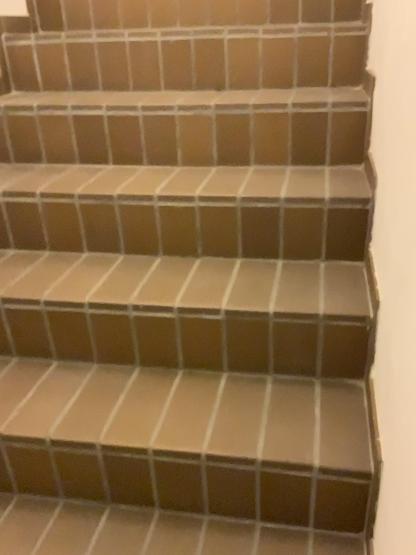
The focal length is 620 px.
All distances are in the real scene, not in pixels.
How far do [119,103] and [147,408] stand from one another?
37.1 inches

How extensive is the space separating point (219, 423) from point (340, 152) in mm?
869

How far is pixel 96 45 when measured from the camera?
6.67 feet

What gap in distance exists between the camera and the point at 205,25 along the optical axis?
2159 mm

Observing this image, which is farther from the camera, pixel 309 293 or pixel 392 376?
pixel 309 293

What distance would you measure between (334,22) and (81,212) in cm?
105

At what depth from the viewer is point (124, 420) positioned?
1.29 meters

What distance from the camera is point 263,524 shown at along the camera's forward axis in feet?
4.04

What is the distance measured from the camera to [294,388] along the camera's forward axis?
54.7 inches

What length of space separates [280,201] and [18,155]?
0.87 metres

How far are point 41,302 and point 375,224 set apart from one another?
0.78 metres

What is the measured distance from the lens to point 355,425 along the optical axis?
124 centimetres

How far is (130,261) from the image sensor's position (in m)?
1.61

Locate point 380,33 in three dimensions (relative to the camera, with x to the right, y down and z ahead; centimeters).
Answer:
(39, -55, 144)

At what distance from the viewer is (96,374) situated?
1.47m

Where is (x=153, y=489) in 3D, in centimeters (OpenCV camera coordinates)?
(-11, 44, 127)

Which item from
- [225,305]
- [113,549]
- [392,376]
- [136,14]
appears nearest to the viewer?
[392,376]

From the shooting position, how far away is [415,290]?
2.68ft

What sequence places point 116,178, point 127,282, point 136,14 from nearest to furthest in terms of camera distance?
point 127,282
point 116,178
point 136,14

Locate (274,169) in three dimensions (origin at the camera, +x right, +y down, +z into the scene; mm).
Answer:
(183, -296, 1717)

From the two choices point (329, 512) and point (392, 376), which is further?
point (329, 512)

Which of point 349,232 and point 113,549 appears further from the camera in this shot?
point 349,232

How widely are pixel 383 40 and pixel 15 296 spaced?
102cm
